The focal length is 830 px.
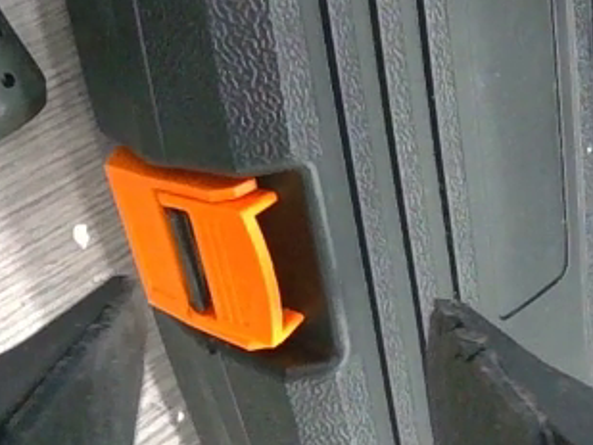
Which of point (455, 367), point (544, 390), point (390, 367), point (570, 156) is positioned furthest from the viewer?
point (570, 156)

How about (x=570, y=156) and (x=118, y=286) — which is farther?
(x=570, y=156)

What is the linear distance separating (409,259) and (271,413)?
0.04 m

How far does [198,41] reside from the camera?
13.8 cm

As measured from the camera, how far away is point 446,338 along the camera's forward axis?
0.13 meters

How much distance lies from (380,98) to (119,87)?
1.97 inches

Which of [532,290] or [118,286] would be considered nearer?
[118,286]

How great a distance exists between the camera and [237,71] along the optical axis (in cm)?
13.9

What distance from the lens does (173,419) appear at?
228 millimetres

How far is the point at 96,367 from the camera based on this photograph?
0.11 metres

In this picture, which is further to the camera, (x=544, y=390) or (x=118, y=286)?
(x=118, y=286)

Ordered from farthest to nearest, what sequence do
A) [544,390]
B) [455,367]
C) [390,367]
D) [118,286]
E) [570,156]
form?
[570,156] → [390,367] → [118,286] → [455,367] → [544,390]

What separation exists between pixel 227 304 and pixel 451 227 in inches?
1.98

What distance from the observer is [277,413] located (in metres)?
0.17

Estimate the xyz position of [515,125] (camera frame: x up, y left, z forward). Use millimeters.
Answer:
(21, -48, 183)

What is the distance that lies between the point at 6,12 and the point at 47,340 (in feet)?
0.30

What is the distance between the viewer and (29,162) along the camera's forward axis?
18.6 cm

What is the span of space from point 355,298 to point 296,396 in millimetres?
24

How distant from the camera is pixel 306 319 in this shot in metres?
0.16

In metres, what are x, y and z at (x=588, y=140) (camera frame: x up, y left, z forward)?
(0.020, -0.072, 0.204)

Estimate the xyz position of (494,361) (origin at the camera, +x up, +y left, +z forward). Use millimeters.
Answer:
(-18, -25, 105)

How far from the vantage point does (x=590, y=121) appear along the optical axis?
0.662 feet

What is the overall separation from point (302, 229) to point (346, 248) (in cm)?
1.0
